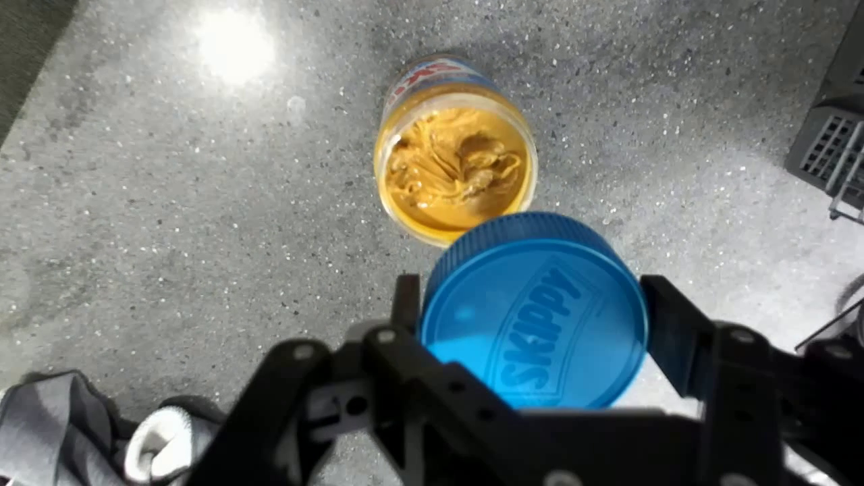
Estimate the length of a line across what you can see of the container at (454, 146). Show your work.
True size ~ 6.1 cm
Opposite edges: (376, 179), (519, 112)
Size in pixels = sqrt((519 - 376)**2 + (179 - 112)**2) = 158 px
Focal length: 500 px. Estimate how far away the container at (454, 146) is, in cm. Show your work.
Depth = focal length * true size / size in pixels = 500 * 6.1 / 158 = 19.3 cm
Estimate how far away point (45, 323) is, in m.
0.370
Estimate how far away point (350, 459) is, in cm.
45.4
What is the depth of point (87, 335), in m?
0.377
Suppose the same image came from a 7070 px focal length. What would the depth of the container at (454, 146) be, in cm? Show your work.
Depth = focal length * true size / size in pixels = 7070 * 6.1 / 158 = 273.0 cm
